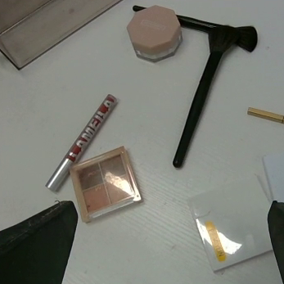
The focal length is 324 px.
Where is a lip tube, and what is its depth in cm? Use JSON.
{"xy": [81, 142], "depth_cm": 37.2}
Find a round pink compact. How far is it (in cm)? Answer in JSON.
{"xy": [154, 32], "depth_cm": 39.2}
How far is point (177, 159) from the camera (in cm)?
35.0
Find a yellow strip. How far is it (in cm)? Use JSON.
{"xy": [216, 241], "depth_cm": 31.2}
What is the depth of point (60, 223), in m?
0.129
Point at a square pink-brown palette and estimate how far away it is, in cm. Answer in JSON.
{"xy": [106, 183], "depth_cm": 35.5}
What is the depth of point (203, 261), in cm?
31.7
